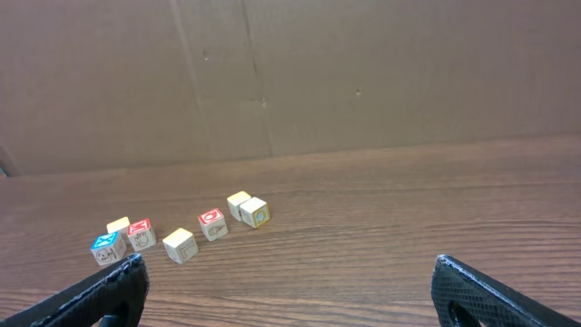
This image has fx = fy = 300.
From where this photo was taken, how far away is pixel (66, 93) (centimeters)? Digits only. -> 70.1
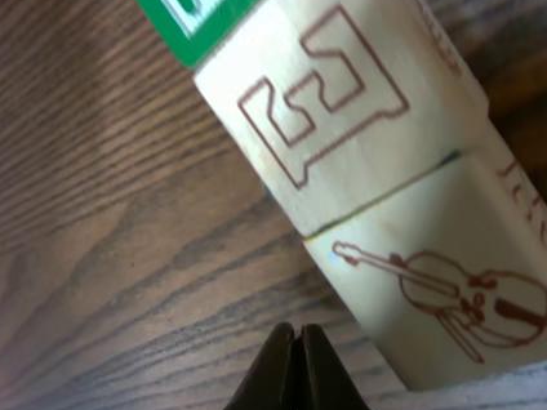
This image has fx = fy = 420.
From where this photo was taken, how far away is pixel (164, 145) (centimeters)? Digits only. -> 11.1
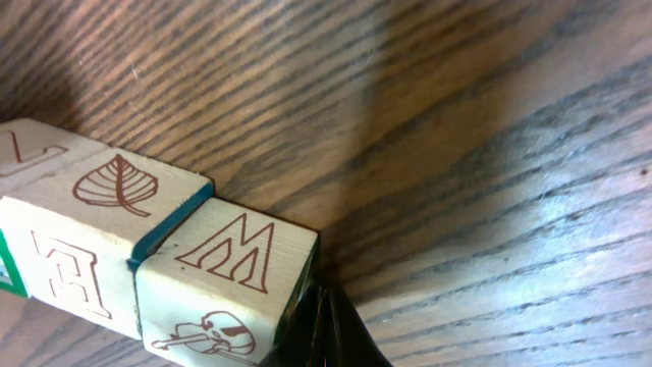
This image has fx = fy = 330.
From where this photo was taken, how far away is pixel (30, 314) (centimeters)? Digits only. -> 15.2
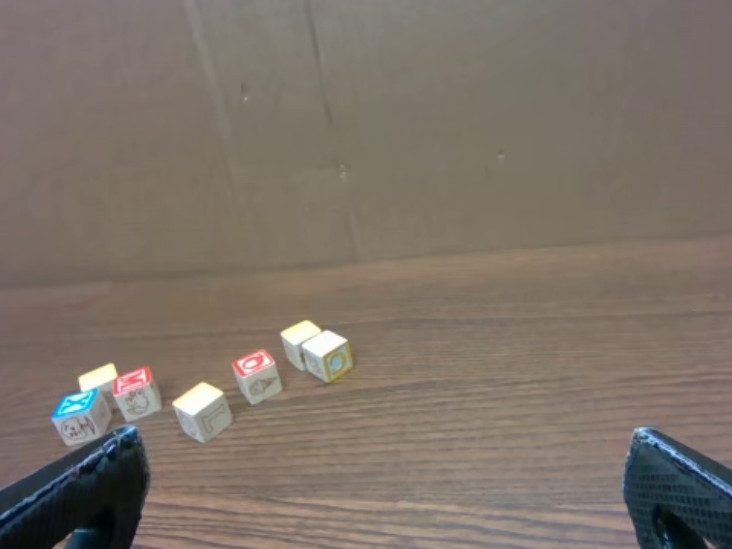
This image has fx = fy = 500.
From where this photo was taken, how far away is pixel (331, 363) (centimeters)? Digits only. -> 42.4
